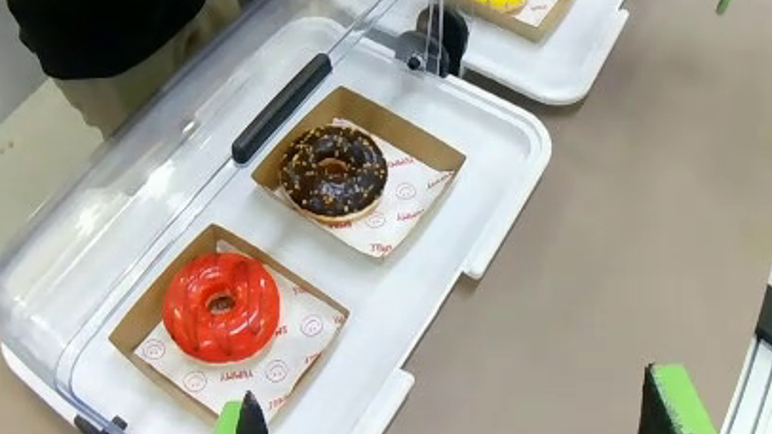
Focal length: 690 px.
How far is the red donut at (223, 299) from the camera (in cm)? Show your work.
Actual size ≈ 8.9 cm
Opposite edges: (164, 308), (278, 308)
Apparent size = 278 - 164 = 114 px
Depth = focal length · actual size / apparent size = 690 · 8.9 / 114 = 53.9 cm
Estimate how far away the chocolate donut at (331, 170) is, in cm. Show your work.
Actual size ≈ 9.2 cm
Opposite edges: (280, 174), (386, 174)
Apparent size = 386 - 280 = 106 px
Depth = focal length · actual size / apparent size = 690 · 9.2 / 106 = 59.9 cm
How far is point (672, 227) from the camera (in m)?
0.618
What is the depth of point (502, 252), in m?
0.592
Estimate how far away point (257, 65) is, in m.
0.534
